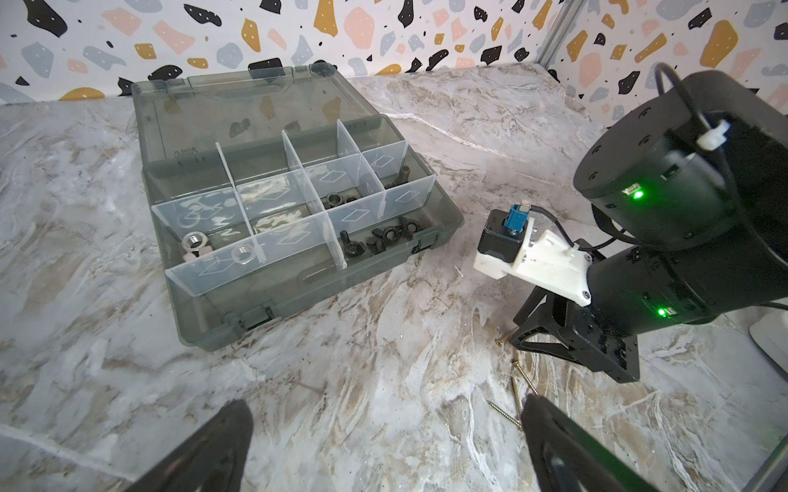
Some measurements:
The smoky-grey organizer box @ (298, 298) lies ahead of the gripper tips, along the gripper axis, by 151 mm.
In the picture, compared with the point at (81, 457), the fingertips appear higher.
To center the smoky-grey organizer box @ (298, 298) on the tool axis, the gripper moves 80 mm to the left and 56 mm down.
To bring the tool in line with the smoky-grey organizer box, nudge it left.
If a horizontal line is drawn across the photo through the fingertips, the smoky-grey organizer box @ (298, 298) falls above it.
